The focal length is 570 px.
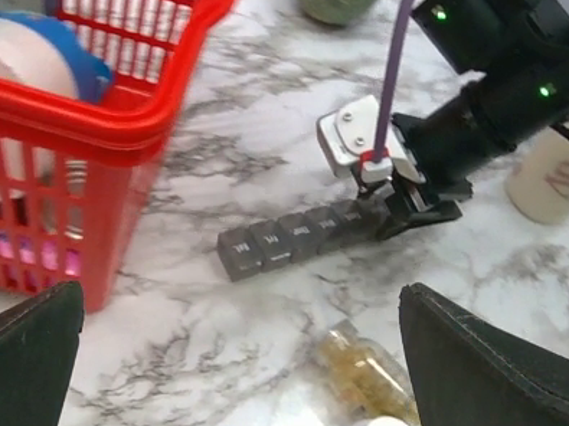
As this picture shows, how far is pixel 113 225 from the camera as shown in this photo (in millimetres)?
313

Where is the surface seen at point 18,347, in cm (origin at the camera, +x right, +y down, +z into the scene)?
(-5.4, 2.7, 11.1)

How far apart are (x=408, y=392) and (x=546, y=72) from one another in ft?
0.767

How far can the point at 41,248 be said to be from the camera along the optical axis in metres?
0.339

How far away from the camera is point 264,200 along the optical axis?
537 millimetres

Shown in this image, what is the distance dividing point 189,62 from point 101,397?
25.4 centimetres

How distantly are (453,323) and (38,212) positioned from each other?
0.256 m

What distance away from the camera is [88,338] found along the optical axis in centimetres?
41.3

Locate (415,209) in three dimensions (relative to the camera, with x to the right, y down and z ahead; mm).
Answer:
(97, -2, 425)

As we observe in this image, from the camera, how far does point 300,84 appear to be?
657mm

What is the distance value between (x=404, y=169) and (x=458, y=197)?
61mm

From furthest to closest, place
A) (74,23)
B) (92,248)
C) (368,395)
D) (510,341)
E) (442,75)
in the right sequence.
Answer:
(442,75), (74,23), (368,395), (92,248), (510,341)

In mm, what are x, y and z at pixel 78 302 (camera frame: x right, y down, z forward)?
(-56, 24, 150)

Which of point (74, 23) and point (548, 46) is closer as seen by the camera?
point (548, 46)

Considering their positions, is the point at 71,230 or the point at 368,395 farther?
the point at 368,395

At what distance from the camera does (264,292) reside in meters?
0.477

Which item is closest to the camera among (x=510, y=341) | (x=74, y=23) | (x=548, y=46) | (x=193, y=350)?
(x=510, y=341)

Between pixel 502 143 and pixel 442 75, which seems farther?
pixel 442 75

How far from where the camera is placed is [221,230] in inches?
19.80

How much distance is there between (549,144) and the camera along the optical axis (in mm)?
570

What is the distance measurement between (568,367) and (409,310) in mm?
52

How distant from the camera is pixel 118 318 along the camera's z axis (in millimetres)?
429

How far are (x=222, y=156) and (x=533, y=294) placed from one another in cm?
33.3
